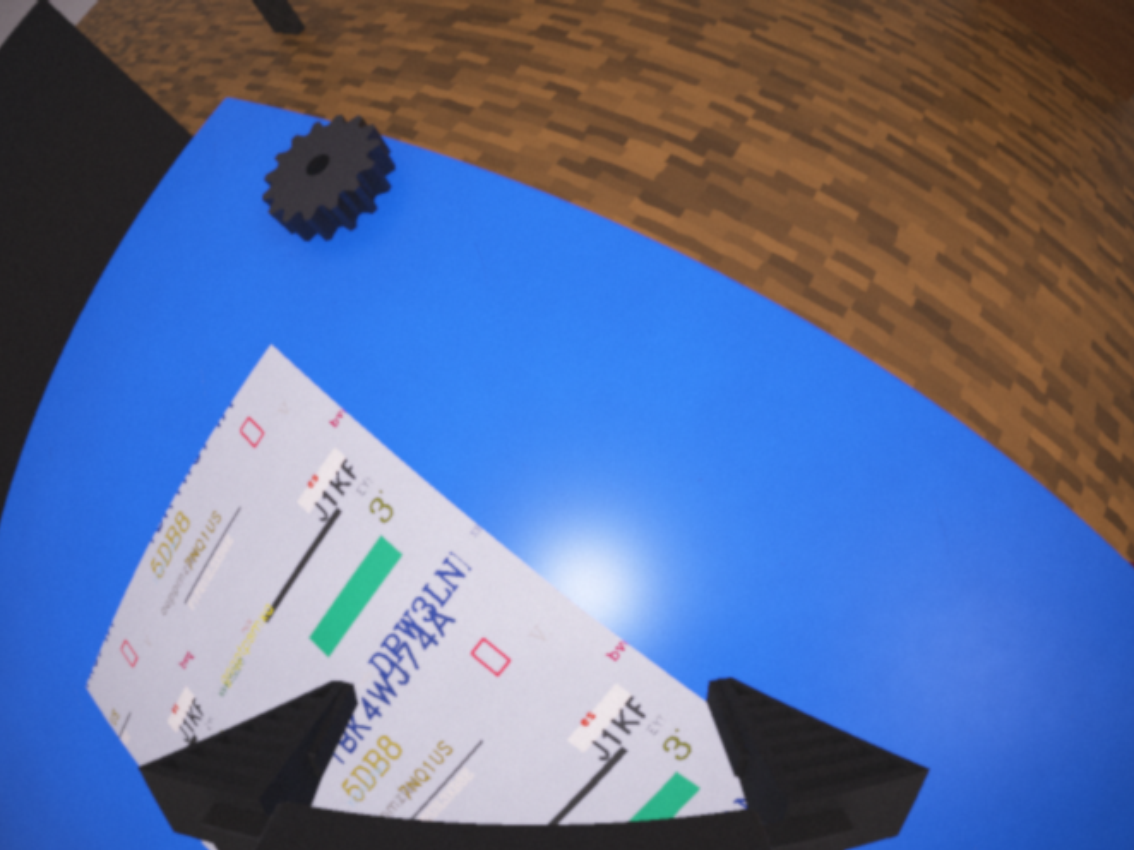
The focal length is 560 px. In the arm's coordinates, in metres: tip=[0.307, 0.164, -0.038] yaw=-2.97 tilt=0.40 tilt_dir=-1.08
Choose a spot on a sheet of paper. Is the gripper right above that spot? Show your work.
Sheet of paper: at (401, 617)
Going straight down, the gripper lands at: (564, 648)
Gap right in the picture ≈ -0.056 m
Gap up in the picture ≈ 0.009 m
Picture right, in the arm's axes = (cos(yaw), sin(yaw)) = (cos(-2.97), sin(-2.97)) = (-0.985, -0.171)
Picture up, in the arm's axes = (-sin(yaw), cos(yaw)) = (0.171, -0.985)
Move = gap right × picture right + gap up × picture up = -0.056 × (-0.985, -0.171) + 0.009 × (0.171, -0.985) = (0.057, 0.001) m
Goal = tip + move = (0.307, 0.164) + (0.057, 0.001) = (0.364, 0.165) m
Distance to move = √(0.057² + 0.001²) = 0.057 m
Lined up (within 0.02 m)? 0.057 ≥ 0.02, so no
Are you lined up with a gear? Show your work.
Gear: at (336, 185)
Going straight down, the gripper lands at: (564, 648)
Gap right in the picture ≈ -0.084 m
Gap up in the picture ≈ 0.175 m
Picture right, in the arm's axes = (cos(yaw), sin(yaw)) = (cos(-2.97), sin(-2.97)) = (-0.985, -0.171)
Picture up, in the arm's axes = (-sin(yaw), cos(yaw)) = (0.171, -0.985)
Move = gap right × picture right + gap up × picture up = -0.084 × (-0.985, -0.171) + 0.175 × (0.171, -0.985) = (0.113, -0.158) m
Goal = tip + move = (0.307, 0.164) + (0.113, -0.158) = (0.420, 0.006) m
Distance to move = √(0.113² + (-0.158)²) = 0.194 m
Lined up (within 0.02 m)? 0.194 ≥ 0.02, so no
